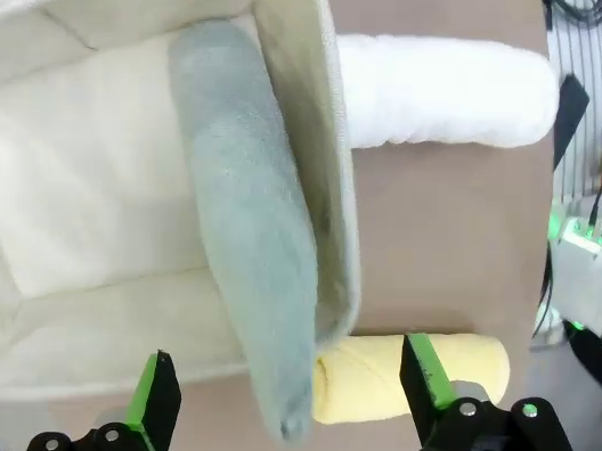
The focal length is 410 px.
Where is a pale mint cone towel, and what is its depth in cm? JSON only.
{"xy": [249, 264], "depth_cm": 19.7}
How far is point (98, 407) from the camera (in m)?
0.399
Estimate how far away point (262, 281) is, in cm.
19.1
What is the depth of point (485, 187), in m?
0.357
